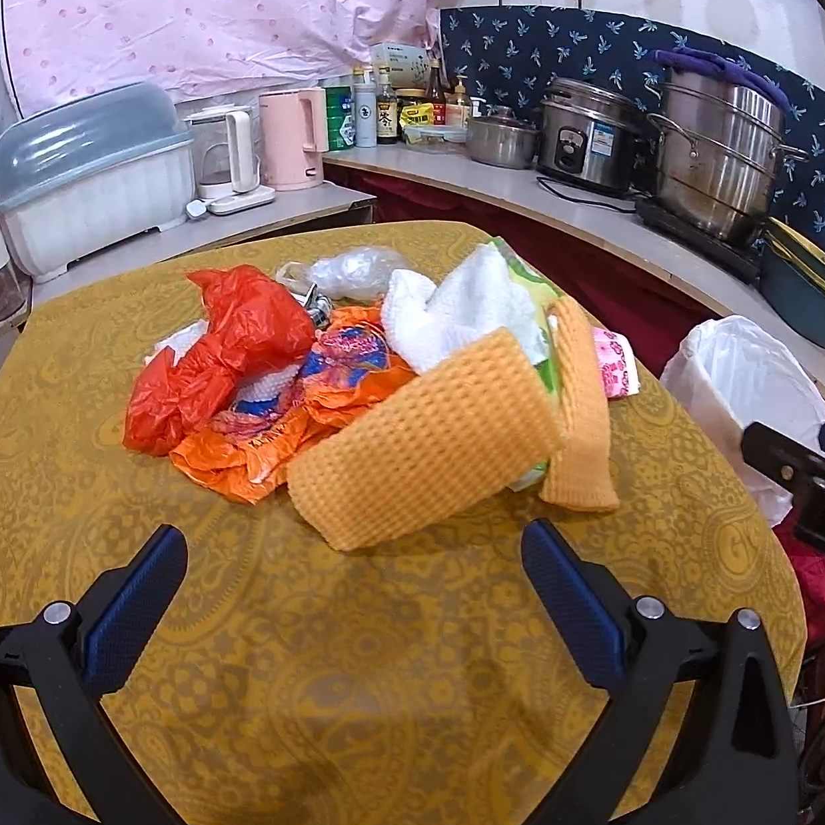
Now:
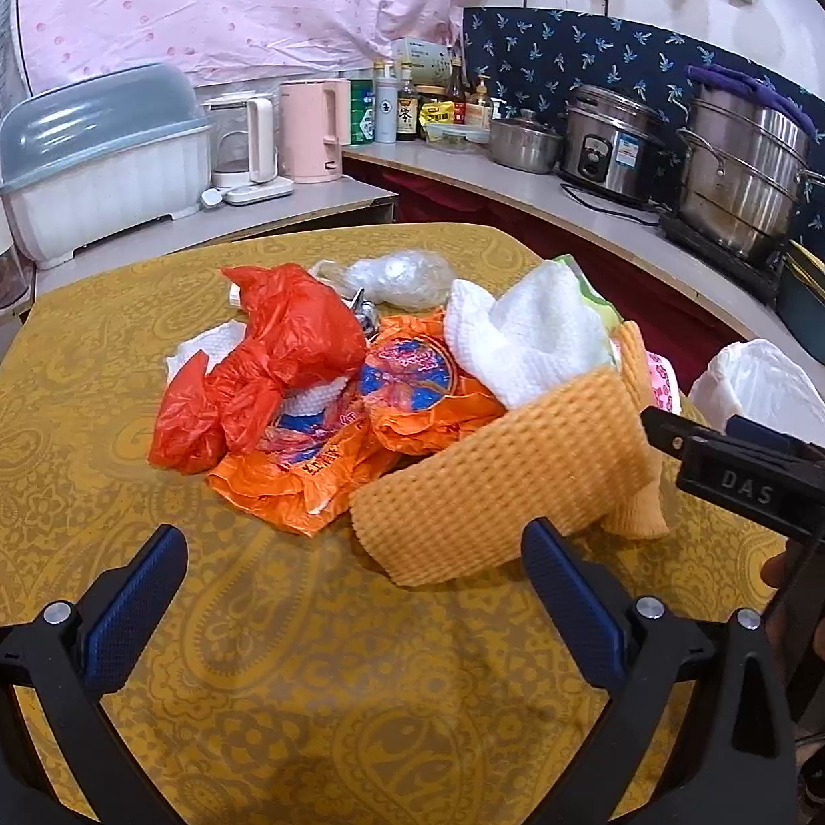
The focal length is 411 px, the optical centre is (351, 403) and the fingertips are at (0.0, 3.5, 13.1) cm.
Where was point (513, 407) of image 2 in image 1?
[421, 374]
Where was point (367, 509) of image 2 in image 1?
[299, 476]
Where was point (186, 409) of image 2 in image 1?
[152, 396]
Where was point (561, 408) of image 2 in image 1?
[456, 371]
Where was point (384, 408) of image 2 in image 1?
[318, 387]
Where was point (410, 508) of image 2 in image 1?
[332, 472]
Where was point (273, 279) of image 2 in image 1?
[228, 279]
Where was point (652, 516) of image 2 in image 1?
[599, 488]
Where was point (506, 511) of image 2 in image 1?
[414, 471]
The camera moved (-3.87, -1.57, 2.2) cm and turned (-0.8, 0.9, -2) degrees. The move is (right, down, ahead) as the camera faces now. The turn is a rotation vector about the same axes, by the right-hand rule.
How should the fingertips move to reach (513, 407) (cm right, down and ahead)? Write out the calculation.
In image 1: (421, 374)
Lens distortion: too large to triangulate
Estimated depth ≈ 17.6 cm
Right of the camera ≈ 7.4 cm
Down from the camera ≈ 0.2 cm
From the fingertips = (right, down, depth) - fingertips = (7.4, 0.2, 17.6) - (0.0, 3.5, 13.1) = (7.4, -3.3, 4.5) cm
Is that point where the fingertips would close? no
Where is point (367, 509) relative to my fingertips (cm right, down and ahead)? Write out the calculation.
In image 1: (299, 476)
Lens distortion: small
Corrected for the turn = (299, 476) rotated by (0.8, -0.9, 2) degrees = (290, 468)
Shift in x = 290 - 367 = -77 px
Pixels from centre = 290 - 351 = -61 px
Depth = (focal length × move right - pixels from centre × move ahead) / shift = (411 × (-3.87) - (-61) × 2.2) / (-77) = (-1590.57 - (-134.2)) / (-77) = -1456.37 / (-77) = 18.9 cm
Right of the camera = (x - centre x) × depth / focal length = (367 - 351) × 18.9 / 411 = 0.7 cm
Down from the camera = (y - centre y) × depth / focal length = (509 - 403) × 18.9 / 411 = 4.9 cm
From the fingertips = (right, down, depth) - fingertips = (0.7, 4.9, 18.9) - (0.0, 3.5, 13.1) = (0.7, 1.4, 5.8) cm
Is that point where the fingertips would close? no
